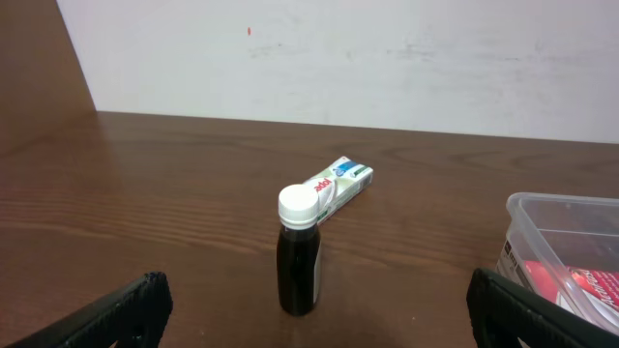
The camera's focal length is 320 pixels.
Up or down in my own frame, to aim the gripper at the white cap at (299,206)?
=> Go down.
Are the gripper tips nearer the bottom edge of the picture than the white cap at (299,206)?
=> Yes.
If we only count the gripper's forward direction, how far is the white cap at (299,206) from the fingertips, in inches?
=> 4.8in ahead.
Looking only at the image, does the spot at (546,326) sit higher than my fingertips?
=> No.
